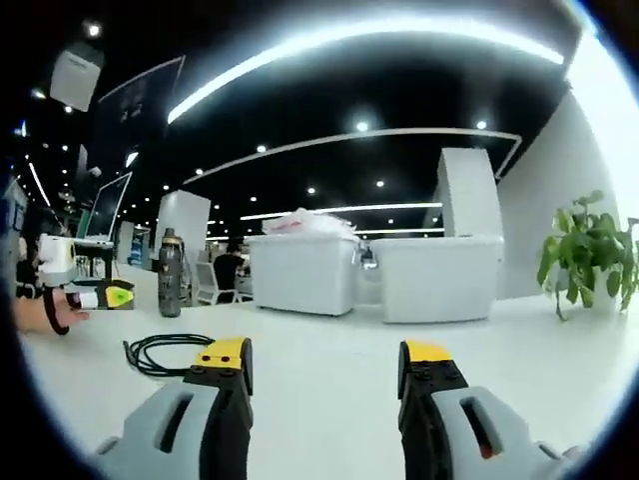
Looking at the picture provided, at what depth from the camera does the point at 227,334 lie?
0.394 m

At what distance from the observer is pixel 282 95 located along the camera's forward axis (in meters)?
2.190

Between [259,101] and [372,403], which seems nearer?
[372,403]

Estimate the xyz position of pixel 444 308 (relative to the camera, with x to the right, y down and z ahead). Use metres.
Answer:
(0.313, 0.186, 0.499)

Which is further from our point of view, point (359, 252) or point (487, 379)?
point (359, 252)

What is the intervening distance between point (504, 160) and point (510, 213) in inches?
36.87

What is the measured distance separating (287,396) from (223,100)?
10.398 feet

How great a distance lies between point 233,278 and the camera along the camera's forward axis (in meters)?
2.627

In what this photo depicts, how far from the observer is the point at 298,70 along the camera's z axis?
5.940 feet

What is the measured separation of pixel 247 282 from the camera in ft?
8.706

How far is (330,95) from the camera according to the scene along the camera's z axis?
2187 mm

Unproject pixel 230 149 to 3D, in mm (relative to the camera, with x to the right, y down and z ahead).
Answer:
(-1771, -1610, 3187)

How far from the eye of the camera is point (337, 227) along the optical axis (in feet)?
2.557

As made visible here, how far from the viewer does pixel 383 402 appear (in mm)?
182

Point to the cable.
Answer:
(160, 353)

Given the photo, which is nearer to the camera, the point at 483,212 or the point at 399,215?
the point at 483,212

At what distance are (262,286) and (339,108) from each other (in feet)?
8.409

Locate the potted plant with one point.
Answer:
(589,250)

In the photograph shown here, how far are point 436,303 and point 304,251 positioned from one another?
436mm
